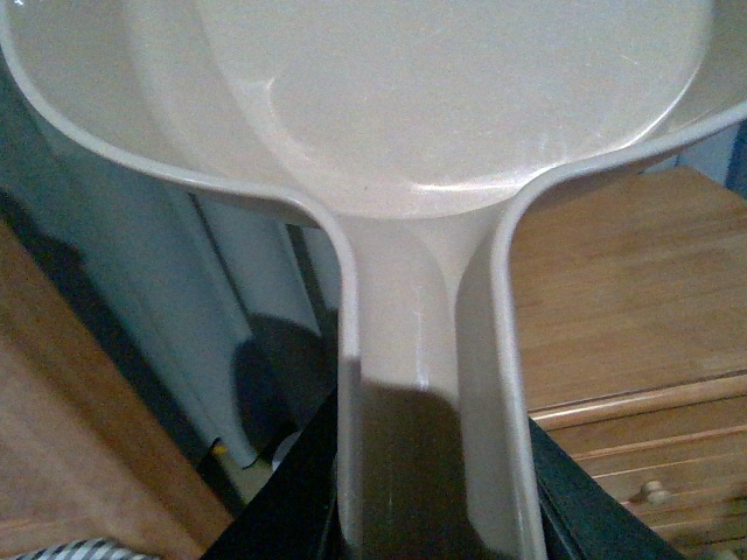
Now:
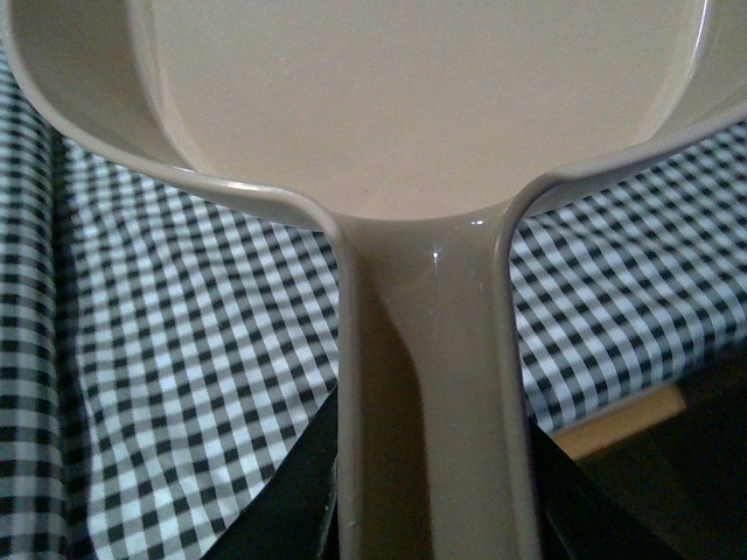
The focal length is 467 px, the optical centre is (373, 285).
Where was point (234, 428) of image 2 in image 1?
out of view
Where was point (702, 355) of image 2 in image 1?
out of view
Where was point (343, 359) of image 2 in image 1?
moved
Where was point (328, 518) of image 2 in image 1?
on the gripper
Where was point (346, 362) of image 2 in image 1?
moved
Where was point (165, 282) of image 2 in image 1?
hidden
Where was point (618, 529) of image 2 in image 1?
on the gripper
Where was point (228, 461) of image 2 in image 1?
out of view
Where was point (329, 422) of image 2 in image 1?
on the gripper
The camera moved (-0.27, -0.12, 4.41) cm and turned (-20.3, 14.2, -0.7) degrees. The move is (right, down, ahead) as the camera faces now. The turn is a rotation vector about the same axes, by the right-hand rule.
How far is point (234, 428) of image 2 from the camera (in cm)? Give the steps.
In image 1: out of view, so can't triangulate
Depth ~ 33.2 cm
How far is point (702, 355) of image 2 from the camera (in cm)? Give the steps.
In image 1: out of view, so can't triangulate
Depth ~ 38.1 cm
